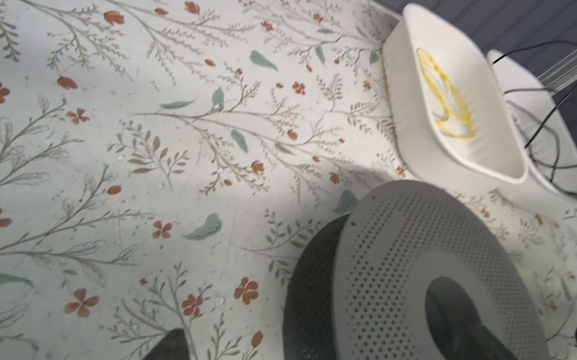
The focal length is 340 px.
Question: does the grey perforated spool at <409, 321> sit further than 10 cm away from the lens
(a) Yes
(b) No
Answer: (a) Yes

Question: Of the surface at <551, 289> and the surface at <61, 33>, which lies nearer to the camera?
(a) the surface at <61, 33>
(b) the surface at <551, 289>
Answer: (a) the surface at <61, 33>

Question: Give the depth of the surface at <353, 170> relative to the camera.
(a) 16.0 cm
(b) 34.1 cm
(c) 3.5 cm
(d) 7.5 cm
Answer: (b) 34.1 cm

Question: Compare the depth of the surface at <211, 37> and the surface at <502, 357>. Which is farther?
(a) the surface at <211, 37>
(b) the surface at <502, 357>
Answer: (a) the surface at <211, 37>

